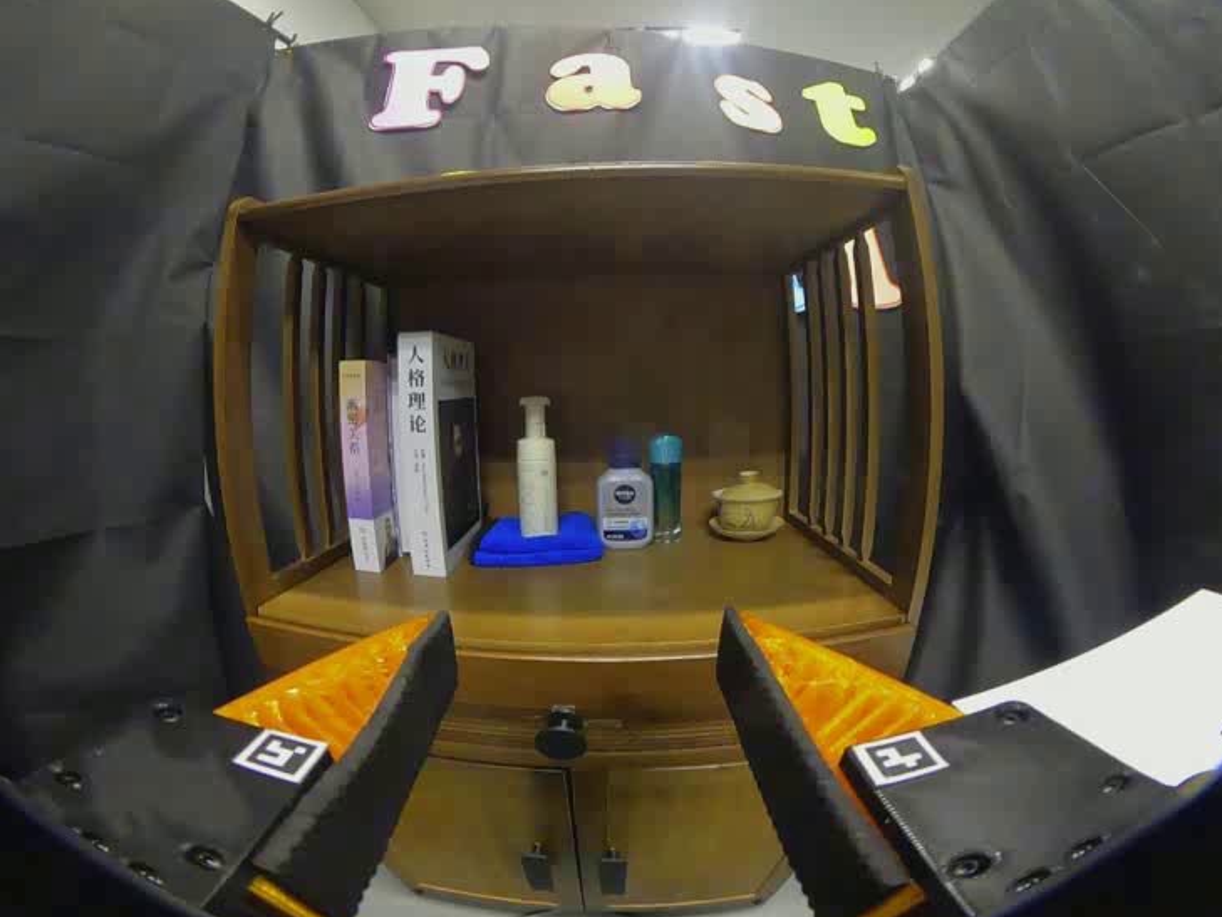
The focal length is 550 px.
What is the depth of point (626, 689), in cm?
34.3
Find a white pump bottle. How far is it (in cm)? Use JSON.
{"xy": [532, 451], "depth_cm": 60.5}
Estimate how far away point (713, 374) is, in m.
0.71
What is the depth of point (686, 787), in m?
0.32
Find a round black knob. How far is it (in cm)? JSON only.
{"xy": [562, 740], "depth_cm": 30.7}
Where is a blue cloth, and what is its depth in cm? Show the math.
Pixel: (569, 547)
Opposite edges: (481, 543), (599, 536)
Size in the image = √((599 - 481)² + (543 - 536)²) = 118 px
Real size ≈ 12.5 cm
Distance from the camera = focal length · real size / size in the image = 550 · 12.5 / 118 = 58.3 cm
